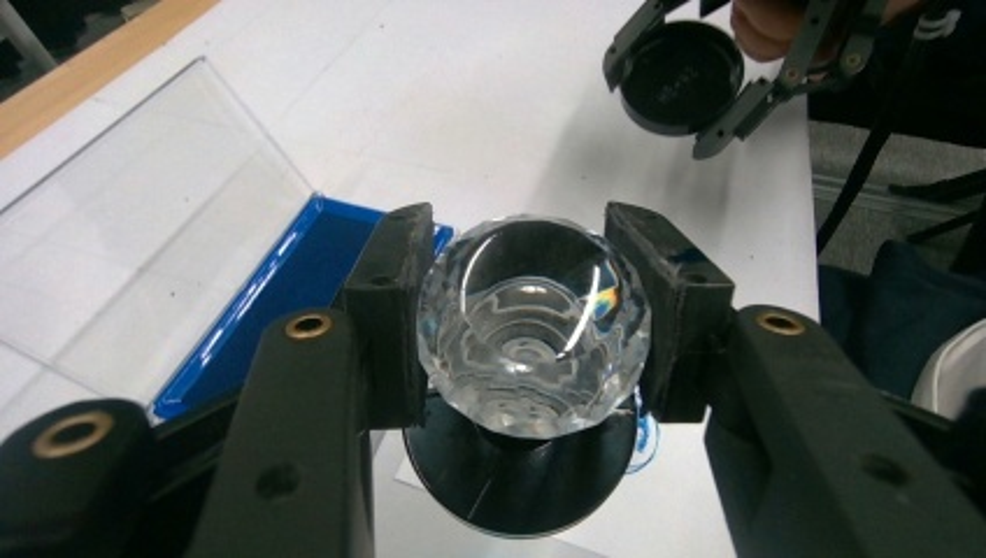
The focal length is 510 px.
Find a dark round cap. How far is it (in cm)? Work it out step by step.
Position in the image: (680, 87)
Endpoints: (633, 54), (729, 102)
Size in pixels = √((729 - 633)² + (102 - 54)²) = 107 px
True size ≈ 4.9 cm
Distance from the camera = focal length · true size / size in pixels = 510 · 4.9 / 107 = 23.4 cm
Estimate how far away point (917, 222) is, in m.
1.183
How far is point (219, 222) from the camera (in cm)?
29.2
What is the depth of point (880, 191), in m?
1.245
